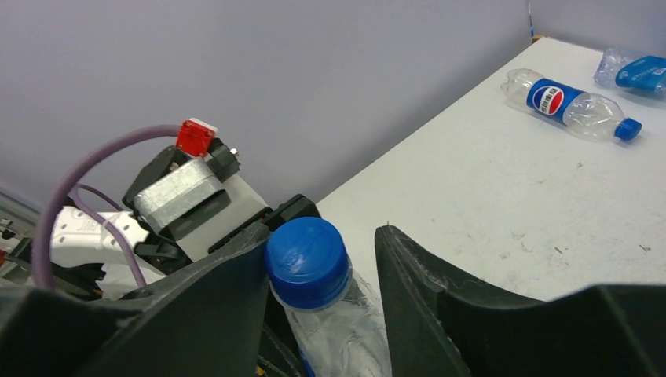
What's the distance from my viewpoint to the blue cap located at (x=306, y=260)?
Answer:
Seen from the camera, the blue cap located at (x=306, y=260) lies at a depth of 11.8 cm.
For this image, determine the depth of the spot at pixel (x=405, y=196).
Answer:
From the lens, the spot at pixel (x=405, y=196) is about 67.4 cm away.
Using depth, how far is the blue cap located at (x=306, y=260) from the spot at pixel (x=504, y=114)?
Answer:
Between the blue cap located at (x=306, y=260) and the spot at pixel (x=504, y=114), the distance is 68.0 cm.
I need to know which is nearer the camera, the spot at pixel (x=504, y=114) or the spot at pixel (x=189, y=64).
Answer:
Depth-wise, of the spot at pixel (x=504, y=114) and the spot at pixel (x=189, y=64), the nearer is the spot at pixel (x=189, y=64).
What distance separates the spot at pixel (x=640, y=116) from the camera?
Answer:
The scene depth at the spot at pixel (x=640, y=116) is 53.1 cm.
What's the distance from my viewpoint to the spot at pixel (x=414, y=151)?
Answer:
The distance from the camera to the spot at pixel (x=414, y=151) is 73.5 cm.
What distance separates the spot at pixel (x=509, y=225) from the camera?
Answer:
The scene depth at the spot at pixel (x=509, y=225) is 53.2 cm.
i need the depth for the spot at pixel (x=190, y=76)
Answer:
The spot at pixel (x=190, y=76) lies at roughly 58.6 cm from the camera.
